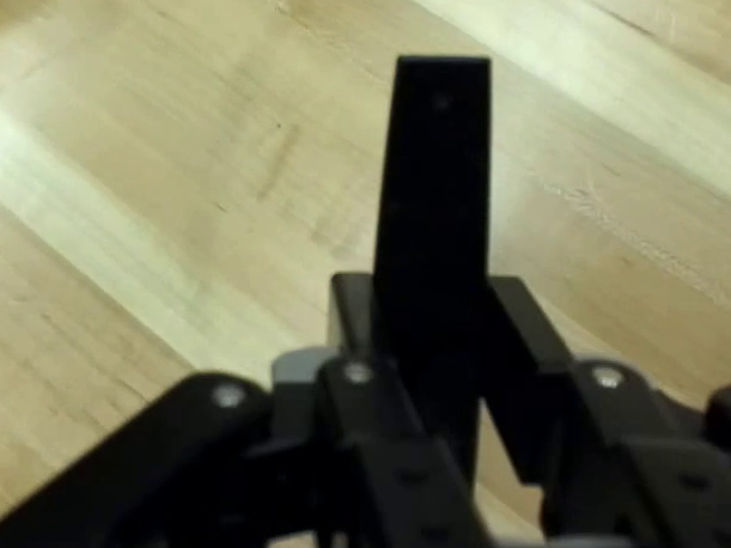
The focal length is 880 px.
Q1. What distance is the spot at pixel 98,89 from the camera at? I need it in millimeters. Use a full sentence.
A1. Seen from the camera, the spot at pixel 98,89 lies at a depth of 297 millimeters.

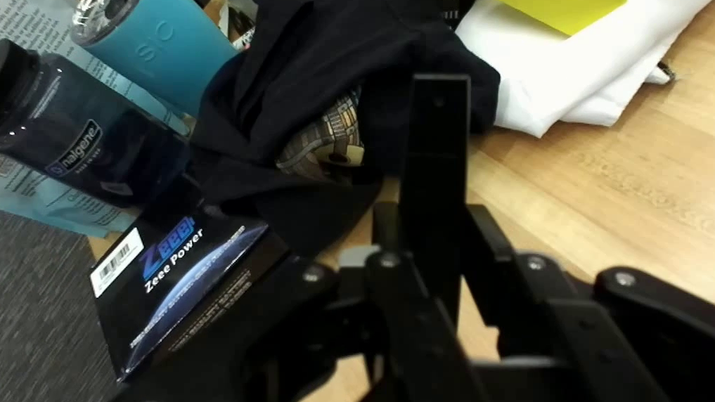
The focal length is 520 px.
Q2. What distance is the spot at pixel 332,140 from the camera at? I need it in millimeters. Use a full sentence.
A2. Seen from the camera, the spot at pixel 332,140 lies at a depth of 331 millimeters.

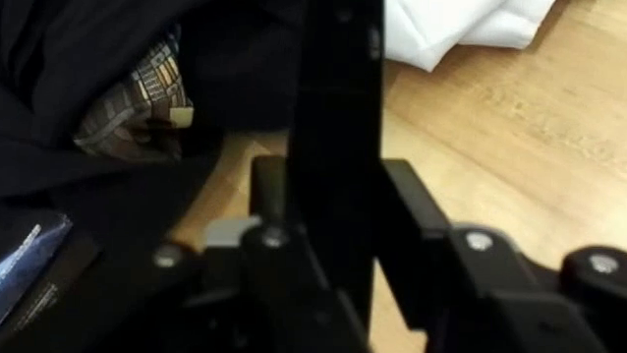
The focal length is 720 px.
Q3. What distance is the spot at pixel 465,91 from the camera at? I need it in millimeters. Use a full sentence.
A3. Seen from the camera, the spot at pixel 465,91 lies at a depth of 364 millimeters.

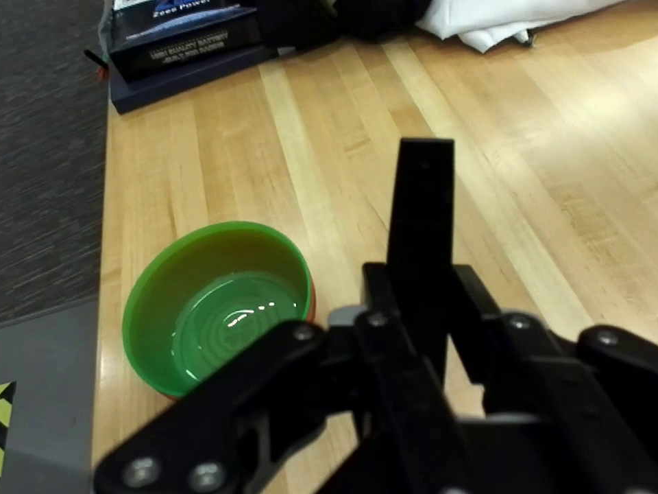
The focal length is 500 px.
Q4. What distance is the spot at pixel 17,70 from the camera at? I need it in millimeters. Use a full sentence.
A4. Seen from the camera, the spot at pixel 17,70 lies at a depth of 2861 millimeters.

